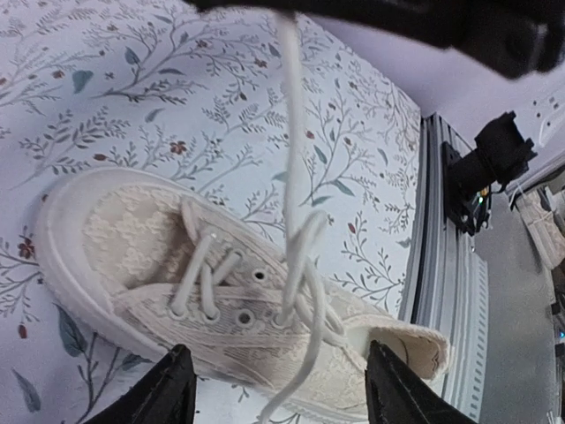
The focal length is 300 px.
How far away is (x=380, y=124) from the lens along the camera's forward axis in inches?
15.95

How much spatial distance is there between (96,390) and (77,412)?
18mm

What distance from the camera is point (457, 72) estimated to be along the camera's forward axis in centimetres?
50.2

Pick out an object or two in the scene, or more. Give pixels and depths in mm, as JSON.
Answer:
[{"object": "sneaker", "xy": [132, 247], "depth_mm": 139}]

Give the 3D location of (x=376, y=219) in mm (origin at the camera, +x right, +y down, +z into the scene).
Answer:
(99, 12, 297)

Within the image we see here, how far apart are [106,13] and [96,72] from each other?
117 millimetres

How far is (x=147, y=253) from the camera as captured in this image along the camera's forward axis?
0.474ft

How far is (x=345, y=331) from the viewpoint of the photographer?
148mm

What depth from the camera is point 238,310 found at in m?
0.129

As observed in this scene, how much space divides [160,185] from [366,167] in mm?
248

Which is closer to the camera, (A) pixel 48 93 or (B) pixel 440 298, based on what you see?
(A) pixel 48 93

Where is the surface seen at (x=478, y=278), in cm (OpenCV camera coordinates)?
(27.4, 9.8, 34.7)

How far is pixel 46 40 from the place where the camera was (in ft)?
0.675

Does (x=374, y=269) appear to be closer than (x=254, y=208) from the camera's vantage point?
No

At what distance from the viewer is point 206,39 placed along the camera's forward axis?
1.033 ft

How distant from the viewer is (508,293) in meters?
0.384

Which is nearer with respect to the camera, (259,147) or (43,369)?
(43,369)

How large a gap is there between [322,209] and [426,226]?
16.2cm
